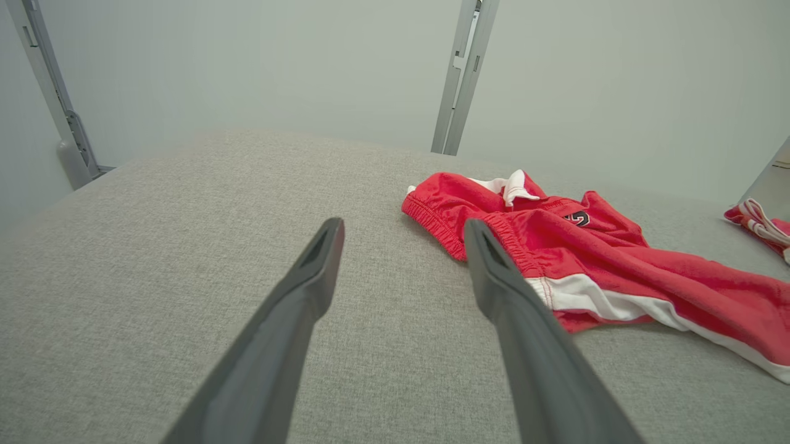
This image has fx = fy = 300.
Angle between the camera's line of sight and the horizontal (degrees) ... 41
